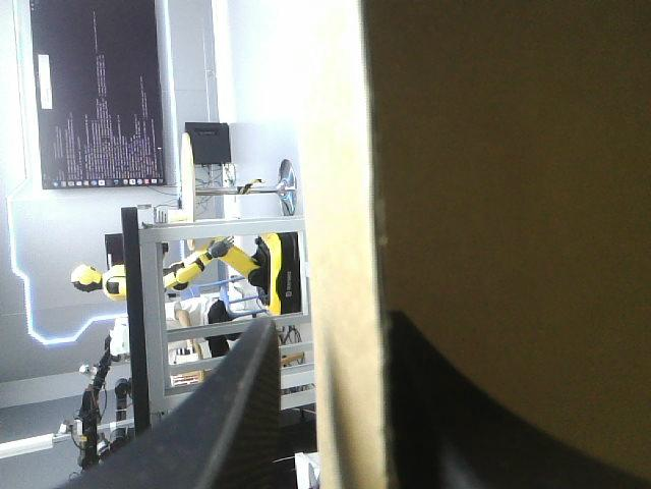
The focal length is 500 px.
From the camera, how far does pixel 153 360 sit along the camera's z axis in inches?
60.89

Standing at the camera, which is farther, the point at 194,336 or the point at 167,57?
the point at 167,57

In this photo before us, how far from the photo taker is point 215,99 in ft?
17.092

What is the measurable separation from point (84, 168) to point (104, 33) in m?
1.321

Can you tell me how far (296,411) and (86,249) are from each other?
3.819 m

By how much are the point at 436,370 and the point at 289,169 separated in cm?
338.2

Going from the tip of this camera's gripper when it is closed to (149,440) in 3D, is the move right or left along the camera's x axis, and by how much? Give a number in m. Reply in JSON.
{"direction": "left", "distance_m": 0.026}

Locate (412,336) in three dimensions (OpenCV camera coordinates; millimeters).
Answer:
(18, 24, 102)

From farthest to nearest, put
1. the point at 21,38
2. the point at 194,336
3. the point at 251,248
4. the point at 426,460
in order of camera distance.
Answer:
the point at 21,38 → the point at 251,248 → the point at 194,336 → the point at 426,460

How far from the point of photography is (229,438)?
0.230 ft

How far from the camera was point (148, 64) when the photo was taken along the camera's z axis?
5.026 meters

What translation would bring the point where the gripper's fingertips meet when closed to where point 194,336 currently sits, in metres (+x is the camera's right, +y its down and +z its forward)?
(-0.586, 0.511, 2.212)

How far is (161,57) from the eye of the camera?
504.7 centimetres

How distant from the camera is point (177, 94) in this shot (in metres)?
5.123

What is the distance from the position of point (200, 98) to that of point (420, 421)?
540.5 centimetres

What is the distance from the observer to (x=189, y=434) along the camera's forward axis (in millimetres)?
72

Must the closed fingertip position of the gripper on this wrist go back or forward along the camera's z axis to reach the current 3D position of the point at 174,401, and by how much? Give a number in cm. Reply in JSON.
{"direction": "forward", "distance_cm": 145.1}

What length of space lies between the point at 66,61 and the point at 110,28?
1.720 ft

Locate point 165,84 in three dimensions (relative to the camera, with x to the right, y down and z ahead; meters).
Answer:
(-1.569, -1.361, 5.087)

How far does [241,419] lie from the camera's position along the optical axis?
0.250 ft

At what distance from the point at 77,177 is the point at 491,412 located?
18.013ft

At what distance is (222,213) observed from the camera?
4614 millimetres

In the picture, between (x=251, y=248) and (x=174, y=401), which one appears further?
(x=251, y=248)

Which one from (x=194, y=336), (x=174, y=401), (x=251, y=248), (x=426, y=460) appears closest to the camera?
(x=426, y=460)

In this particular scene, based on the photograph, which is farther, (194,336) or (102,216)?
(102,216)

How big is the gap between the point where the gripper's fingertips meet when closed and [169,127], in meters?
5.338

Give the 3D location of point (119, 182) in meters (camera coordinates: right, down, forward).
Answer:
(-2.026, -0.366, 5.079)
